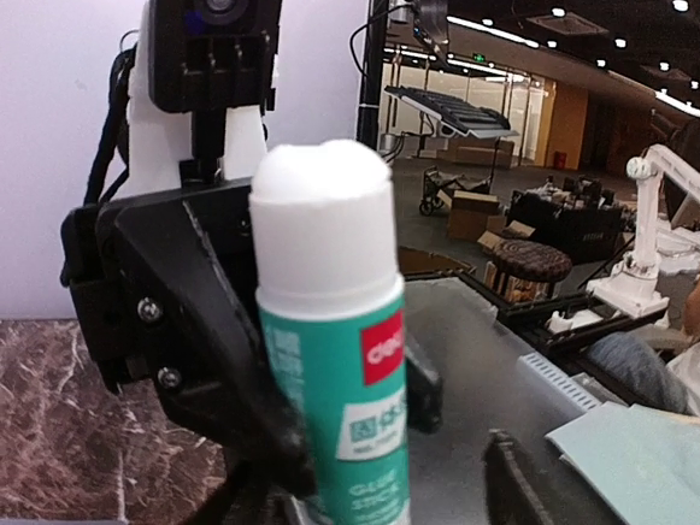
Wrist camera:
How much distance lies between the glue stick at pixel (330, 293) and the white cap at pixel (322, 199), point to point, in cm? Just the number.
1.3
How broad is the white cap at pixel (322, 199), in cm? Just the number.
2.0
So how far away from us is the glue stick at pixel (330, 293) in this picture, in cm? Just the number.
5.6
